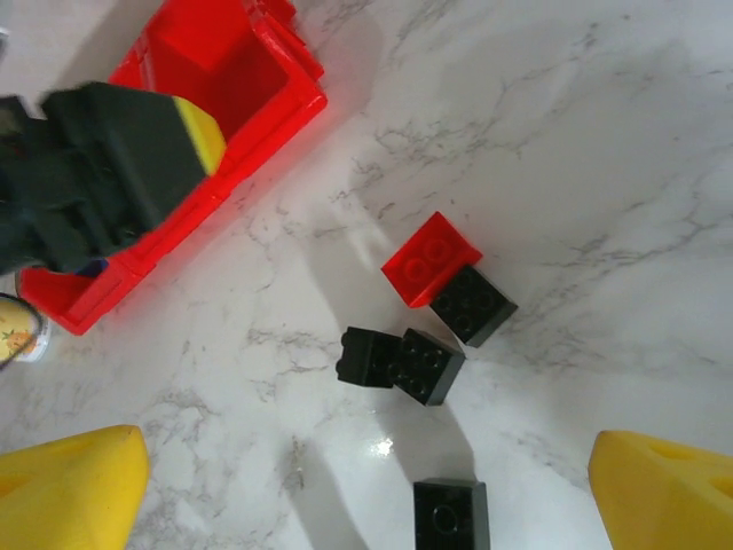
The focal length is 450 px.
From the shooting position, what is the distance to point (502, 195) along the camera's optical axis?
0.258 metres

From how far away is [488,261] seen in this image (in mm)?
254

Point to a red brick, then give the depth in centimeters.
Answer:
(430,258), 25.3 centimeters

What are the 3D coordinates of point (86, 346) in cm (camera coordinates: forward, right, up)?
(50.8, -31.8, -7.7)

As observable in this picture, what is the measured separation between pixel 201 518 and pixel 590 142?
0.370 meters

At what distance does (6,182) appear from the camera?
16.0cm

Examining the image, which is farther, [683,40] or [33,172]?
[683,40]

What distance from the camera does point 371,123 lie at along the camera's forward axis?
1.076 ft

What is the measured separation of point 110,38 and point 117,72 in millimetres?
230

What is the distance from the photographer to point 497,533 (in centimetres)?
22.1

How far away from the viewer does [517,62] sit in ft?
0.887

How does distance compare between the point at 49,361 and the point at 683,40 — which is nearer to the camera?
the point at 683,40

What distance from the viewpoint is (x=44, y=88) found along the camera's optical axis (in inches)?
25.36

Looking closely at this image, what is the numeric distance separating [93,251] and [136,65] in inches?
12.76

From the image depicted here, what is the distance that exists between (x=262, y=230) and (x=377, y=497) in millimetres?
221

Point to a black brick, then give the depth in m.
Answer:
(472, 304), 0.232 m

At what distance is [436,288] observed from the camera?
9.80 inches

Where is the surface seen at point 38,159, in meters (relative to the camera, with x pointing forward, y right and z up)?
(0.157, -0.115, 0.042)
